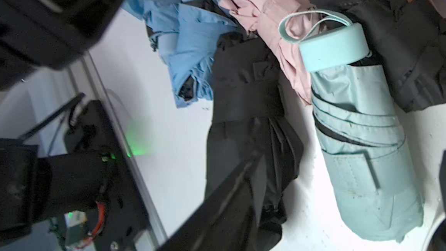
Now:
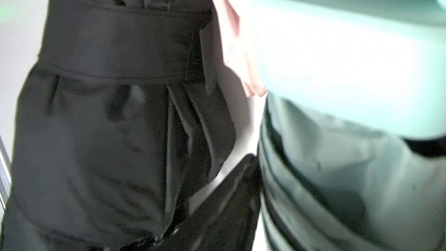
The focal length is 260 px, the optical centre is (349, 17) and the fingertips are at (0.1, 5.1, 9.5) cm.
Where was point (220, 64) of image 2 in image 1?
[289, 101]
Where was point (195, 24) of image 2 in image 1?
[276, 86]
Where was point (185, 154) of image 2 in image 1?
[280, 153]
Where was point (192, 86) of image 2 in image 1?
[278, 117]
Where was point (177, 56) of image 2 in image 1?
[270, 101]
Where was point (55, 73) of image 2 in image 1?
[222, 121]
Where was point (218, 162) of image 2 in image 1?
[297, 160]
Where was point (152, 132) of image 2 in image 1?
[265, 141]
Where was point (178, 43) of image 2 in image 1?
[270, 95]
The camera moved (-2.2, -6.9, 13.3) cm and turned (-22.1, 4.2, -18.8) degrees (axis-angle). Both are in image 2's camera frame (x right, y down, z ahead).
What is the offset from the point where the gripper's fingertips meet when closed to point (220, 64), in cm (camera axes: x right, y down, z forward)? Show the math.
In image 1: (289, 101)
Lens distortion: small, but non-square pixels can throw off triangulation
Depth ≈ 15.0 cm
Right of the camera ≈ -7.5 cm
Down from the camera ≈ 2.5 cm
Offset = (right, down, depth) − fingertips = (-7.5, 2.5, 15.0) − (0.1, 5.1, 9.5) = (-7.6, -2.6, 5.5) cm
Between the fingers? no
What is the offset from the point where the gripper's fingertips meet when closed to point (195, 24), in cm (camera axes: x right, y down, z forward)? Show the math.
In image 1: (276, 86)
Lens distortion: small, but non-square pixels can throw off triangulation
Depth ≈ 12.0 cm
Right of the camera = (x − centre x) × depth / focal length = (195 − 349) × 12.0 / 260 = -7.1 cm
Down from the camera = (y − centre y) × depth / focal length = (24 − 17) × 12.0 / 260 = 0.3 cm
Offset = (right, down, depth) − fingertips = (-7.1, 0.3, 12.0) − (0.1, 5.1, 9.5) = (-7.2, -4.8, 2.5) cm
Between the fingers? no
